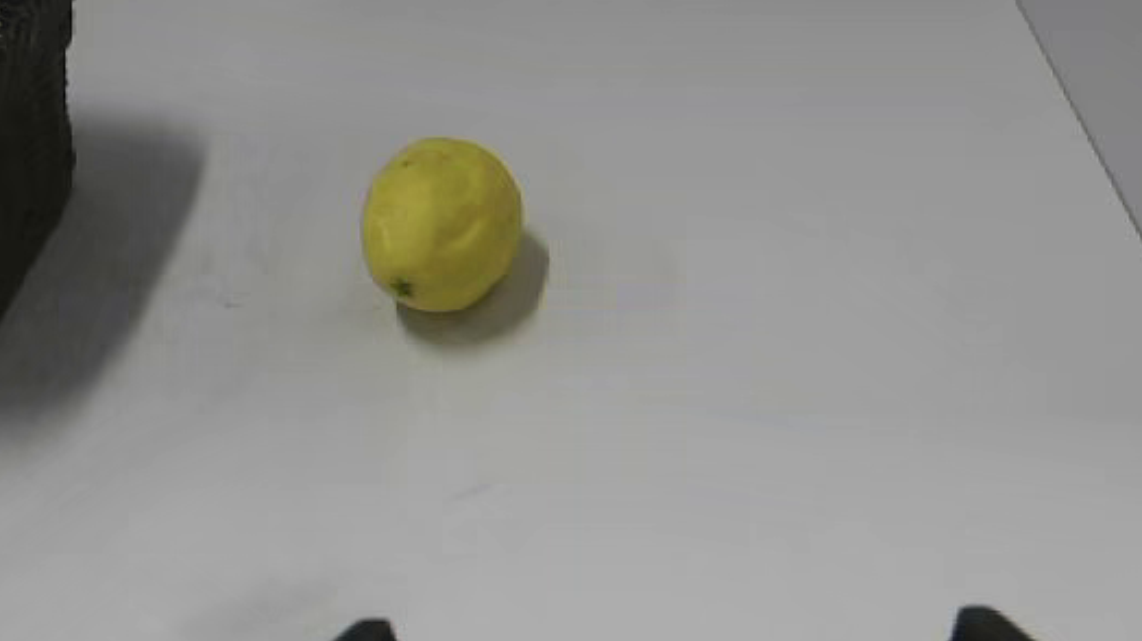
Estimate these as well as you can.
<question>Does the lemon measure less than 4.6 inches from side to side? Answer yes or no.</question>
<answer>yes</answer>
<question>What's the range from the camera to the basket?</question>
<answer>~15.6 inches</answer>
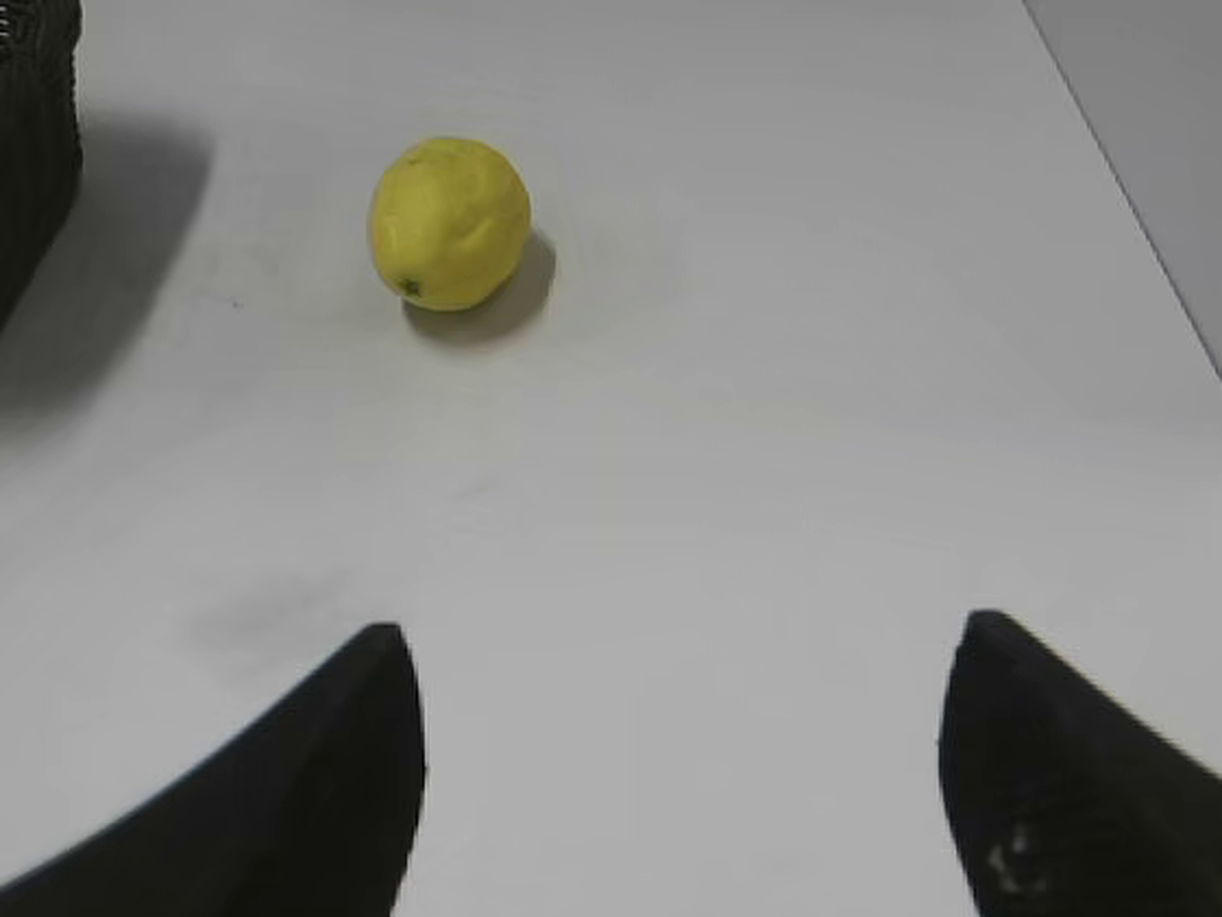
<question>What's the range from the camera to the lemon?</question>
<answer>~15.4 inches</answer>
